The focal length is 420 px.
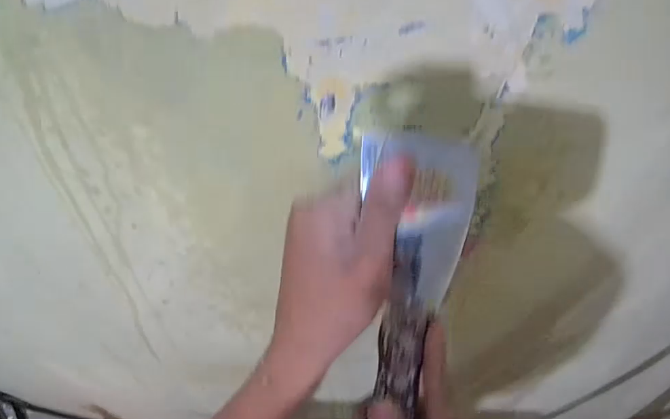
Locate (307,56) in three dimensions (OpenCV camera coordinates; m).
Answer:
(-0.012, -0.070, 0.182)

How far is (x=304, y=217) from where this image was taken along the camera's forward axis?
204mm

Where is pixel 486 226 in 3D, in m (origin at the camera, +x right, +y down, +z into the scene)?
(0.100, 0.009, 0.262)

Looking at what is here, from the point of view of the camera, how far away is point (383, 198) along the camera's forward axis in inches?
8.04

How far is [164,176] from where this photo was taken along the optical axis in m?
0.237

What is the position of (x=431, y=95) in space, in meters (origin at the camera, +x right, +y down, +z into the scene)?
(0.047, -0.056, 0.195)

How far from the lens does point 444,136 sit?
21.1 centimetres

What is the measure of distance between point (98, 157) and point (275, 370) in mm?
164

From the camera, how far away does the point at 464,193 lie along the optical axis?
0.215 meters

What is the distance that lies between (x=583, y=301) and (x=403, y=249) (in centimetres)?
24.2

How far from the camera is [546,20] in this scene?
16.0 cm

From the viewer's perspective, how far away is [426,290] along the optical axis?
0.213 meters

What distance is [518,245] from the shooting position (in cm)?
27.7

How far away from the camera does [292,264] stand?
208mm
